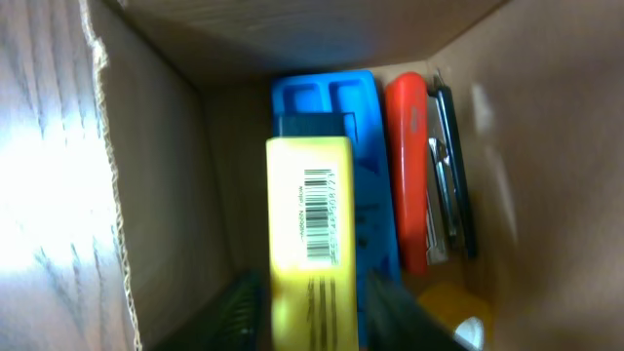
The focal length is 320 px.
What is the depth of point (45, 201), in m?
0.161
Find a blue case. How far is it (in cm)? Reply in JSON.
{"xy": [341, 92], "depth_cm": 15.9}
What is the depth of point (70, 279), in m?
0.163
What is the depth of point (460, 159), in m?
0.167
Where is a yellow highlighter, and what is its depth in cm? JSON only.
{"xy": [308, 161], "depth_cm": 8.4}
